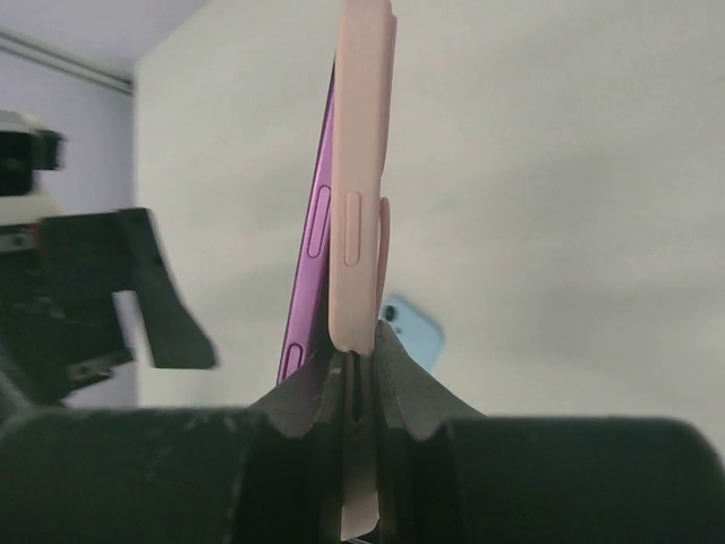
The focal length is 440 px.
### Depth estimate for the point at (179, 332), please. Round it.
~24 centimeters

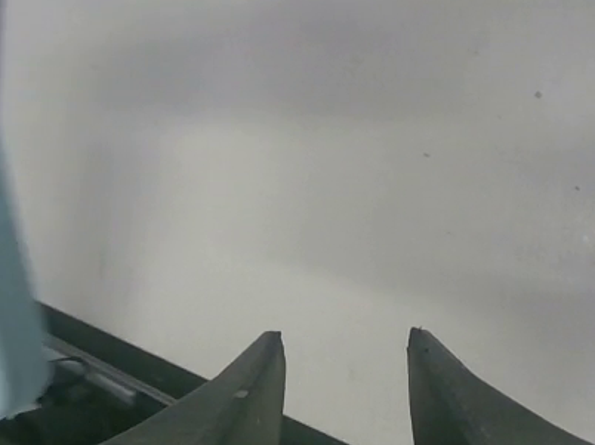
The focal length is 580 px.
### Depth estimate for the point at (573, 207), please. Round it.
~25 centimeters

